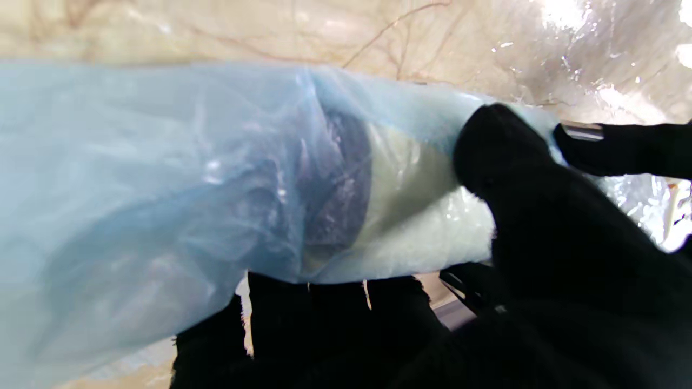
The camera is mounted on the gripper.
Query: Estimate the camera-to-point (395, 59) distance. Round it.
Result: about 13 centimetres
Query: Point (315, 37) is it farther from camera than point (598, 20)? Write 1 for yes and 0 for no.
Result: 0
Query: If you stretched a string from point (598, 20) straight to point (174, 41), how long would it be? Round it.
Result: about 25 centimetres
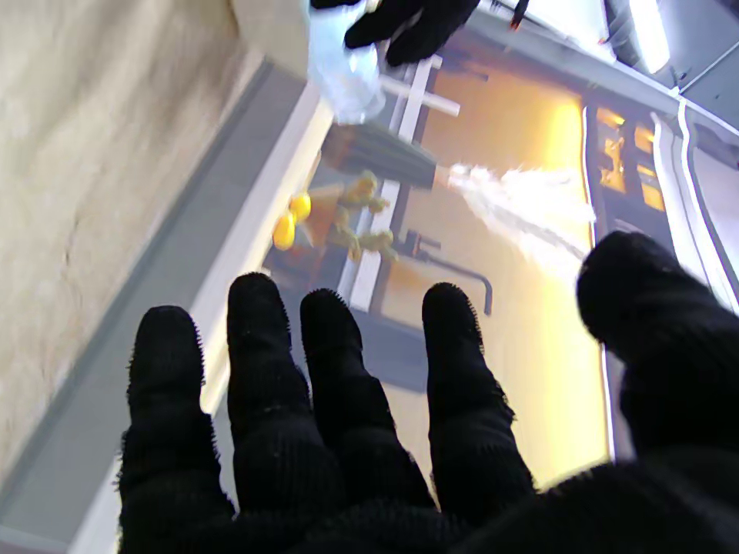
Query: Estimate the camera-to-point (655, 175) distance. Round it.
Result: about 89 centimetres
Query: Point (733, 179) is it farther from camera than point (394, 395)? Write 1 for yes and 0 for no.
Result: 1
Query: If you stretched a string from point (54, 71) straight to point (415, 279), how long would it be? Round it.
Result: about 44 centimetres
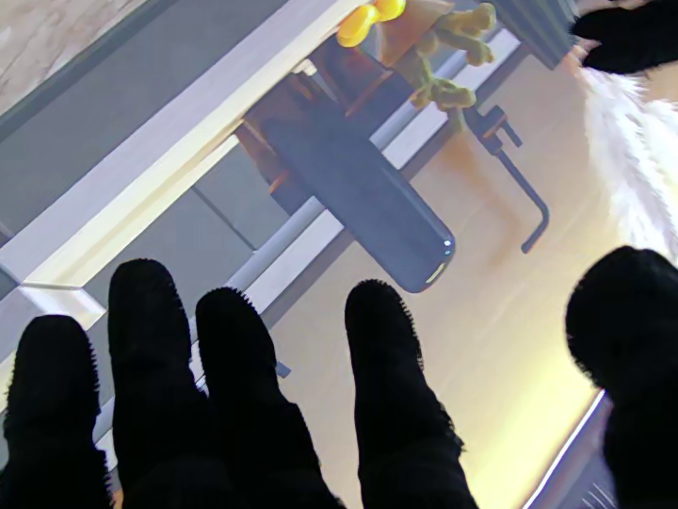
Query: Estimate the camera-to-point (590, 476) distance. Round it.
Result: about 59 centimetres
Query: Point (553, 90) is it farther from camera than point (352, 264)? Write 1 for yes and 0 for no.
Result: 1
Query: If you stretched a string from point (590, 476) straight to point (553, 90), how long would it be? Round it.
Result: about 45 centimetres
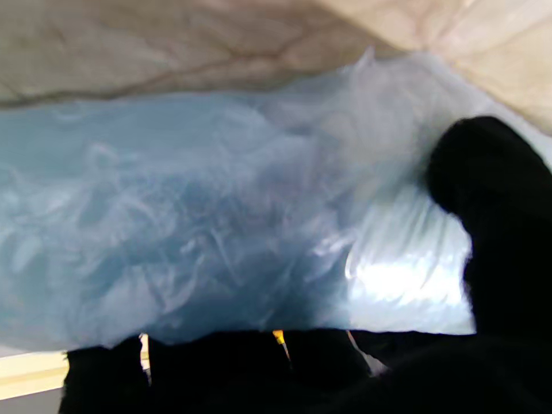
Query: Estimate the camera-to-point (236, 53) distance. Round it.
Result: about 8 centimetres
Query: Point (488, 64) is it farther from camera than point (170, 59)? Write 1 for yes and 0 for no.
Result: 1
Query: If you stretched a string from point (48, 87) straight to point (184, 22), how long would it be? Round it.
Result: about 4 centimetres
